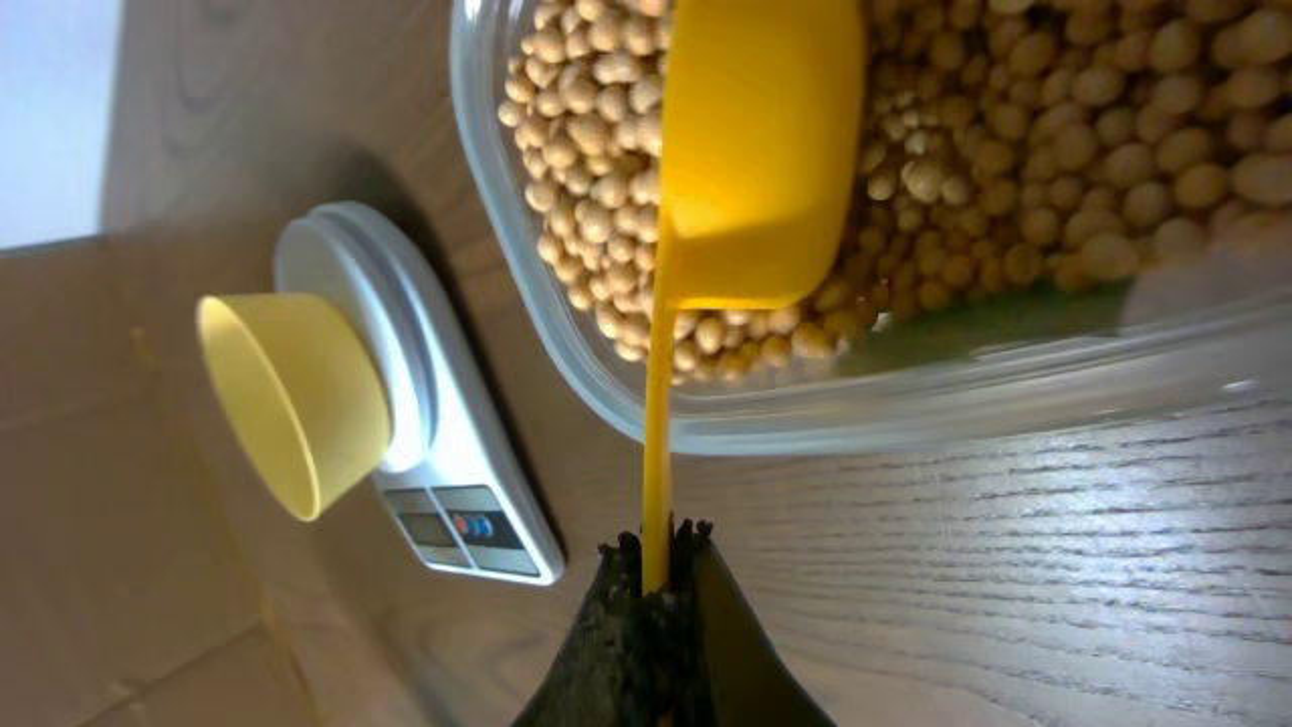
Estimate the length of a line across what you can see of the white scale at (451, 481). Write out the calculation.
Real size ≈ 21.5 cm
Edges: (319, 209), (506, 580)
Size in pixels = √((506 − 319)² + (580 − 209)²) = 415 px
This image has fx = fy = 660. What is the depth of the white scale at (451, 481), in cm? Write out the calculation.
Distance = focal length × real size / size in pixels = 660 × 21.5 / 415 = 34.2 cm
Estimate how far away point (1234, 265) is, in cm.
8.5
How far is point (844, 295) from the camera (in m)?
0.130
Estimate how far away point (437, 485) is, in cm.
35.7
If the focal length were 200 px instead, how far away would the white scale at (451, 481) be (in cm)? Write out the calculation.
Distance = focal length × real size / size in pixels = 200 × 21.5 / 415 = 10.4 cm
